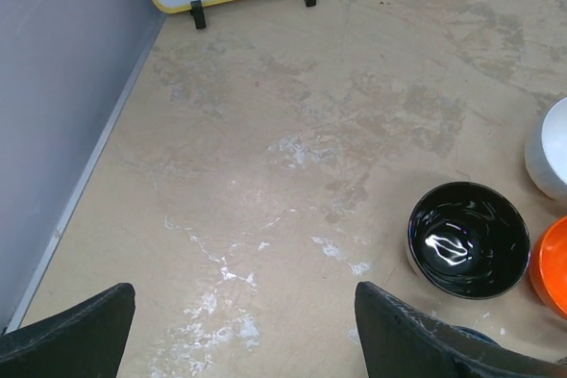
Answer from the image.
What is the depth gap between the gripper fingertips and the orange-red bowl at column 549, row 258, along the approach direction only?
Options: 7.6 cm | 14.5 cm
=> 14.5 cm
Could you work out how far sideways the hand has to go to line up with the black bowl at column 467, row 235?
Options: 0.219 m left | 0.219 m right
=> 0.219 m right
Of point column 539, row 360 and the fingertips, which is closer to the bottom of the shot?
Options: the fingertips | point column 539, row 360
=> point column 539, row 360
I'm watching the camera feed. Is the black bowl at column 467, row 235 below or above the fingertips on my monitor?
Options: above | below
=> above
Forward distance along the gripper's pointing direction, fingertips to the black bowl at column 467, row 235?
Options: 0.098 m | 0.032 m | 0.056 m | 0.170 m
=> 0.170 m
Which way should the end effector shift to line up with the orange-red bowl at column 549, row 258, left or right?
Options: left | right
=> right
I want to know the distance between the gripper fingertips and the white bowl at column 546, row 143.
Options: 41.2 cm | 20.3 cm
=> 41.2 cm
